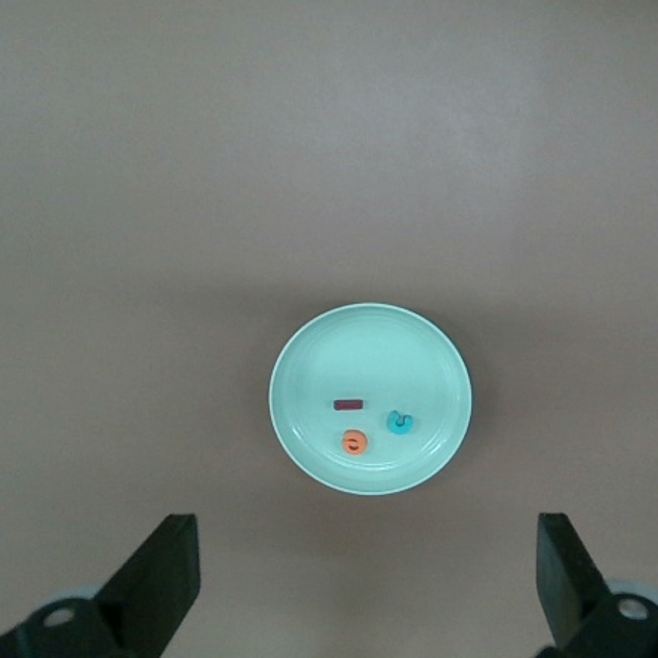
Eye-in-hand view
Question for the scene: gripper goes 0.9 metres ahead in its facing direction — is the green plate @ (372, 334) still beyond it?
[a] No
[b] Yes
[a] No
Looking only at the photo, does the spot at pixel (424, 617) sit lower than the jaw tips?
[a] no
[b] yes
[b] yes
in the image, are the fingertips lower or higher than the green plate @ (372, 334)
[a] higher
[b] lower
[b] lower
